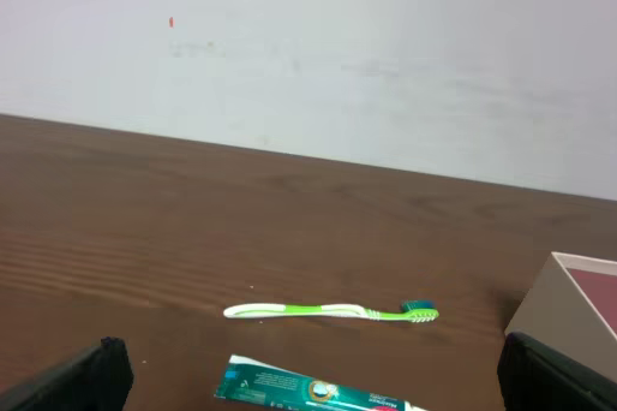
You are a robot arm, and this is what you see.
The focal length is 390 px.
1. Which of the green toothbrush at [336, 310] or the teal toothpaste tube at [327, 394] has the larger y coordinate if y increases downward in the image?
the teal toothpaste tube
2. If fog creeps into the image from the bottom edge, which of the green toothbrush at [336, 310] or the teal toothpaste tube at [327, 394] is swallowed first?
the teal toothpaste tube
